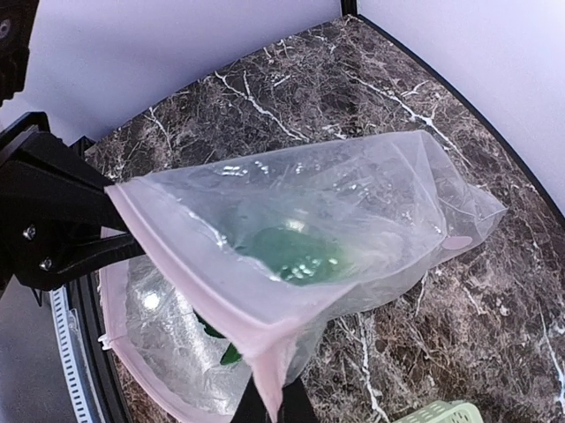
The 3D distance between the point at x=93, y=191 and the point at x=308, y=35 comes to 62.2 cm.
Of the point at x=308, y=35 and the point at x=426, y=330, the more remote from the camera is the point at x=308, y=35.
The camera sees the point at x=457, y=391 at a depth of 27.5 cm.
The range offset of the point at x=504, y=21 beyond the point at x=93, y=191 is 17.4 cm.
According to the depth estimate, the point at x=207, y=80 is 58.6 cm from the camera.
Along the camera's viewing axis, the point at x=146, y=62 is 54.7 cm out.
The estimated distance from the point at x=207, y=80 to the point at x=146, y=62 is 14.3 cm.
